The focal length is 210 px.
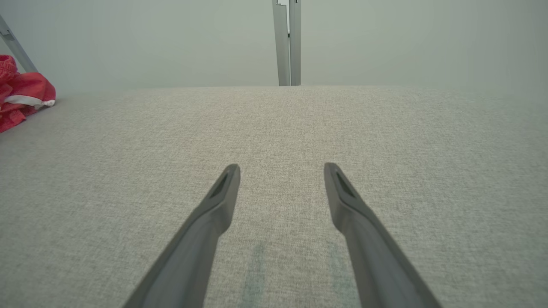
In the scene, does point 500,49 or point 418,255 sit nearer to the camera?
point 418,255

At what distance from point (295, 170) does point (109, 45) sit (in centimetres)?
85.9

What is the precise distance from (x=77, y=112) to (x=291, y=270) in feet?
1.39

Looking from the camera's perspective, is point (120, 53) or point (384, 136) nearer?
point (384, 136)

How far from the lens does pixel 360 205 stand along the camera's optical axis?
0.263 feet

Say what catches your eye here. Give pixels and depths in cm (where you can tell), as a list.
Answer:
- garment [24, 92]
- metal post [286, 42]: 62.1 cm

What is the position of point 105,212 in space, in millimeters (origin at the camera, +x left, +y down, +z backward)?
(139, 49, -169)

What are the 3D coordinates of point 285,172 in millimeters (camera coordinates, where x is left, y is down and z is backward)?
(-10, 18, -189)

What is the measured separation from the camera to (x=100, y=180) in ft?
0.65

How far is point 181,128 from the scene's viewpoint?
0.854 feet

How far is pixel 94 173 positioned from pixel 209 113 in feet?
0.47

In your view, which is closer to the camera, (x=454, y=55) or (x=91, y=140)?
(x=91, y=140)

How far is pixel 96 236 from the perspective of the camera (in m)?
0.15

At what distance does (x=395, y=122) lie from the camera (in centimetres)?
24.3

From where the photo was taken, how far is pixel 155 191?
18.2 cm

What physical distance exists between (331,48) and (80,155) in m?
0.62

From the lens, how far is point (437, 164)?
0.612ft

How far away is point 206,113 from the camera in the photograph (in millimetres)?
290
